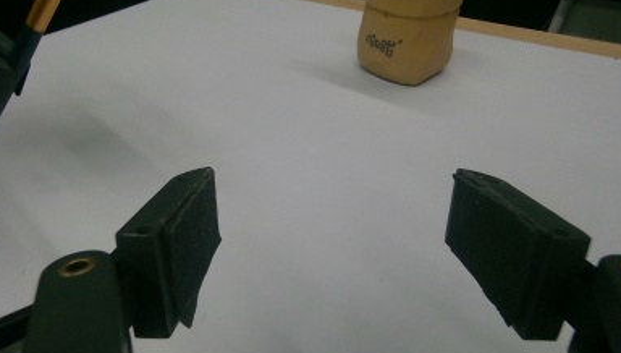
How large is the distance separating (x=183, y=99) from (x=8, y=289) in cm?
19.6

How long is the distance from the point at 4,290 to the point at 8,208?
0.072 metres

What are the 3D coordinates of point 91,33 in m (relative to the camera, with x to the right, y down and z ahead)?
(-0.295, -0.193, 0.469)

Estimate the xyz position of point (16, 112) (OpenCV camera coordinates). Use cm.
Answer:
(-27.6, -6.0, 32.4)

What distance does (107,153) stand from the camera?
270mm

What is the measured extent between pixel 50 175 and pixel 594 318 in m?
0.308

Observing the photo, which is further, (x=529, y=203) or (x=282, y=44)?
(x=282, y=44)

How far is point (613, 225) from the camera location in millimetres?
191

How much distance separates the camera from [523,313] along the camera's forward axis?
0.245 ft

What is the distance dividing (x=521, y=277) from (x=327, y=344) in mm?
104

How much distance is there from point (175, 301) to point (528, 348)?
0.491ft

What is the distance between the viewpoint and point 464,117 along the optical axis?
275 mm

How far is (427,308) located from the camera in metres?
0.164

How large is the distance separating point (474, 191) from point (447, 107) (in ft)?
0.714

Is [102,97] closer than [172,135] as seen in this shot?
No

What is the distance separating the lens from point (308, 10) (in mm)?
481

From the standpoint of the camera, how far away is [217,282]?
0.181 metres

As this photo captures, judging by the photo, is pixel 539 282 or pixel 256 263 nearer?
pixel 539 282

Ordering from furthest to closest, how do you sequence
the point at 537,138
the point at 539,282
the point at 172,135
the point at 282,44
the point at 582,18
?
1. the point at 582,18
2. the point at 282,44
3. the point at 172,135
4. the point at 537,138
5. the point at 539,282

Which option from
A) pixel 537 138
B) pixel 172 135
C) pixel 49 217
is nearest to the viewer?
pixel 49 217

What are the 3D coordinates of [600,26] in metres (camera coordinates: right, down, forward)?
(1.083, -0.558, 1.330)

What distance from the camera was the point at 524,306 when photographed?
7.4cm

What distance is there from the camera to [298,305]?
0.169 meters
